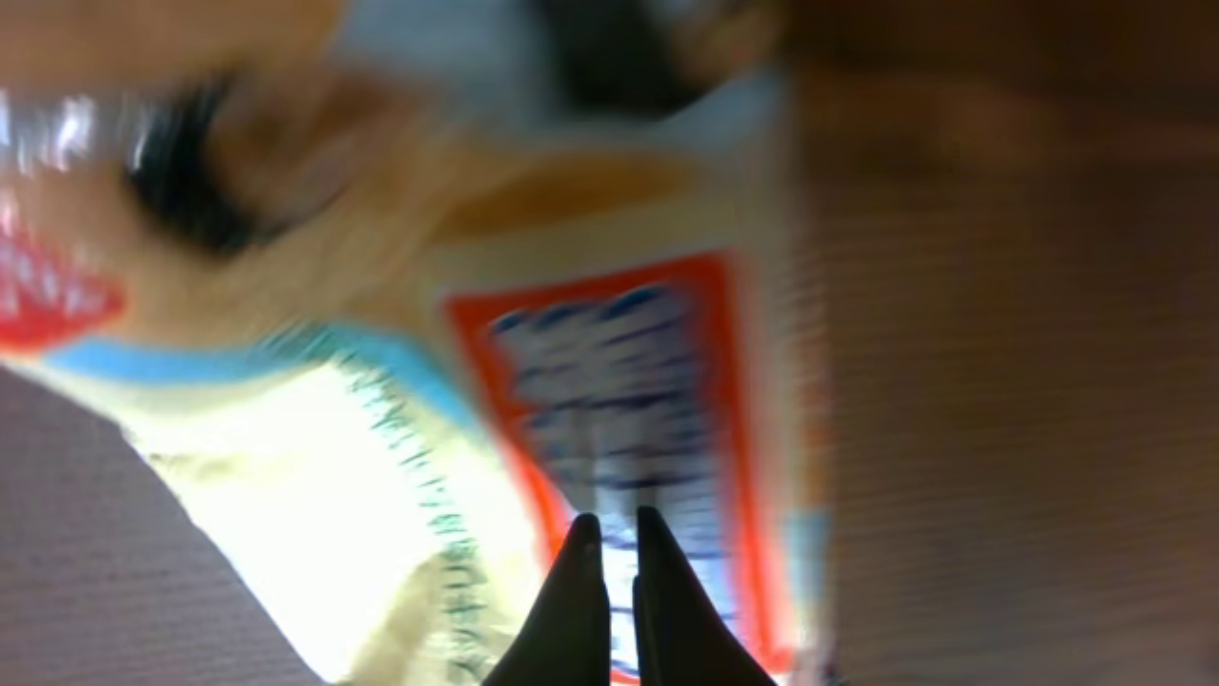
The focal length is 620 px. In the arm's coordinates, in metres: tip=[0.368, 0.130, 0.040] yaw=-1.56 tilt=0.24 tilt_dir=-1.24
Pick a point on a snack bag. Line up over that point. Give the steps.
Snack bag: pixel (404, 294)
Going straight down, the gripper lands at: (560, 437)
Gap right in the picture ≈ -0.030 m
Gap up in the picture ≈ 0.032 m
Picture right, in the arm's axes = (cos(yaw), sin(yaw)) = (cos(-1.56), sin(-1.56)) = (0.011, -1.000)
Picture up, in the arm's axes = (-sin(yaw), cos(yaw)) = (1.000, 0.011)
Move = gap right * picture right + gap up * picture up = -0.030 * (0.011, -1.000) + 0.032 * (1.000, 0.011) = (0.032, 0.030) m
New position = tip + move = (0.368, 0.130) + (0.032, 0.030) = (0.400, 0.160) m
Length of the move = sqrt(0.032^2 + 0.030^2) = 0.044 m
Lined up before the move (within 0.02 m)? 0.044 >= 0.02, so no
